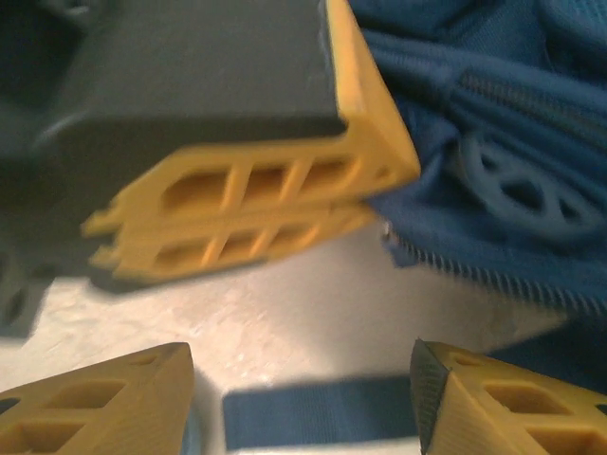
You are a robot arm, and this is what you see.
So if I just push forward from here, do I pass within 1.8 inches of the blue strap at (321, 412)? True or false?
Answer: false
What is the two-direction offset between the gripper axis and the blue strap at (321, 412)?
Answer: right 0.8 centimetres; down 7.4 centimetres
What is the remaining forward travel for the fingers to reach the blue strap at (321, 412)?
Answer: about 4.0 centimetres
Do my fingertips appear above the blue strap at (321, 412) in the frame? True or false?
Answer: true
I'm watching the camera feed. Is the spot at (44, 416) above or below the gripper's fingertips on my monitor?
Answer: below
